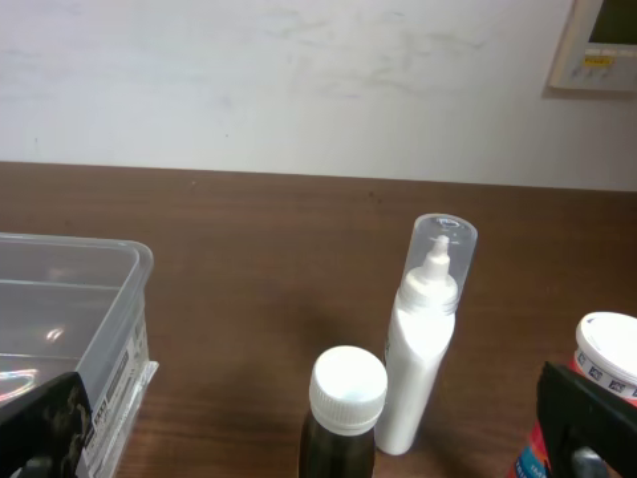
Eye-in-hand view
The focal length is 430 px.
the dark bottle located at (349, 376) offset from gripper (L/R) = right 2 cm
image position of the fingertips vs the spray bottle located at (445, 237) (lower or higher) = lower
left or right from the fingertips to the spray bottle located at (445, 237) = right
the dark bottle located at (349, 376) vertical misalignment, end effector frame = down 5 cm
